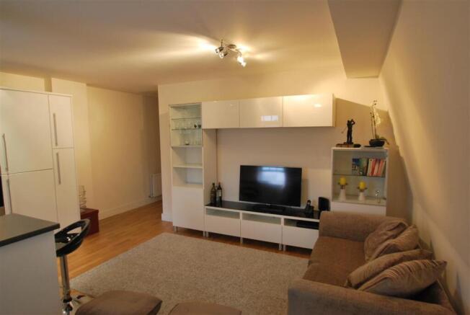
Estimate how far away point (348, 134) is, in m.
2.966
